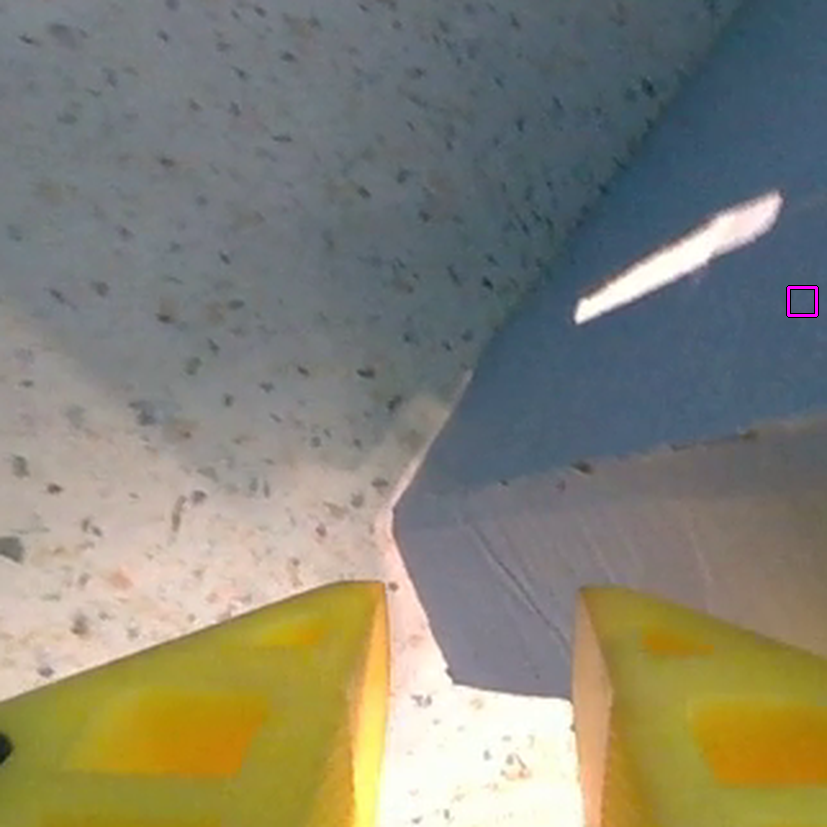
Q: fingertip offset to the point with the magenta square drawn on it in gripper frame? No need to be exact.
Go 0.03m to the right, 0.03m up and 0.02m forward.
